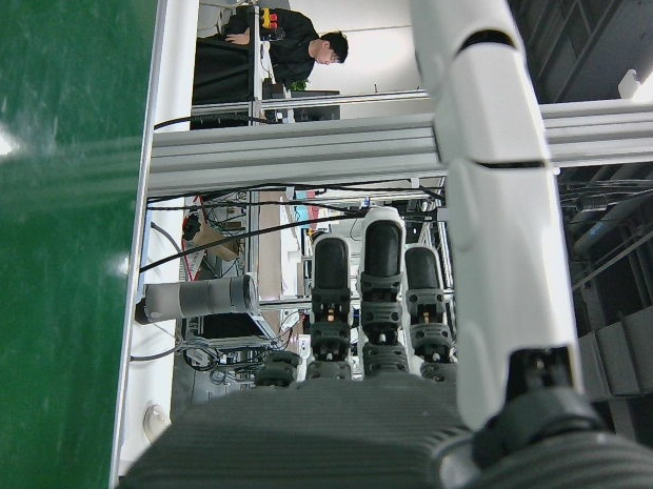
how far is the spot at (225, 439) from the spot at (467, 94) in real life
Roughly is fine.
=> ~7 centimetres
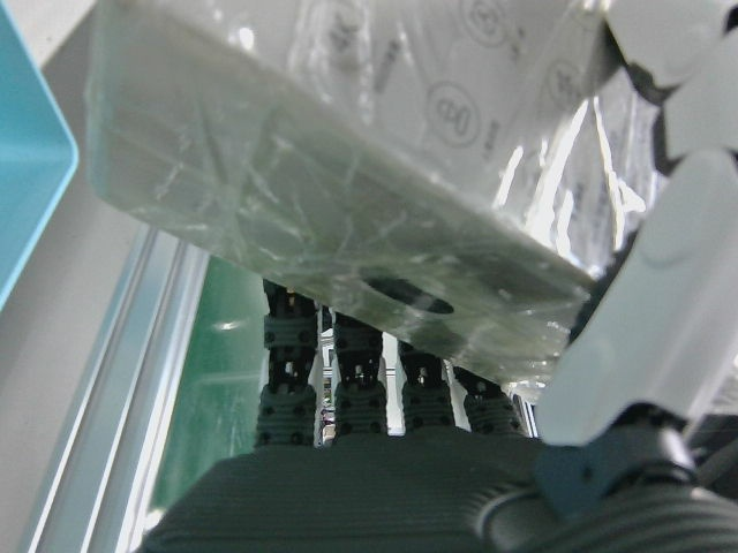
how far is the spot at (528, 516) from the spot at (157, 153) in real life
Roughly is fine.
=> ~9 centimetres
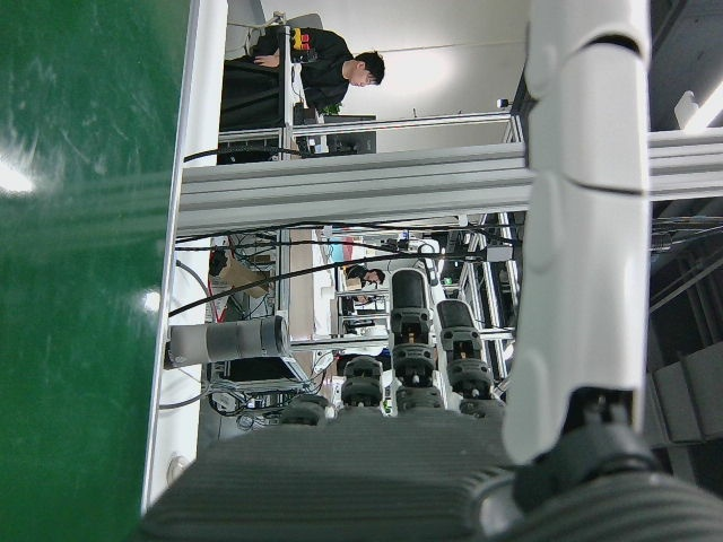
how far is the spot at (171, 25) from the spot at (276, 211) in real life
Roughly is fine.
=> ~19 centimetres
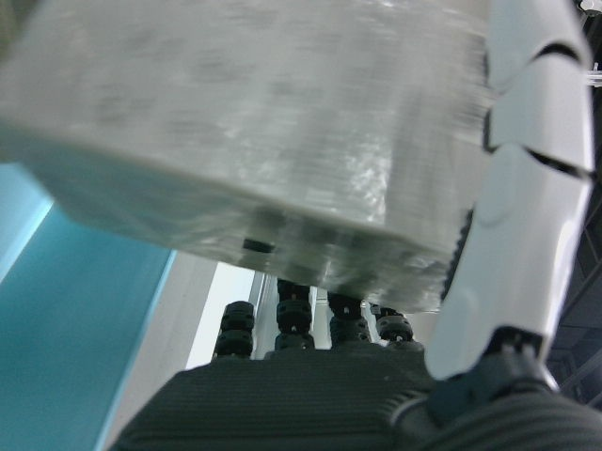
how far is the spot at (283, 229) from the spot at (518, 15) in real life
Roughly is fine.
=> ~8 centimetres
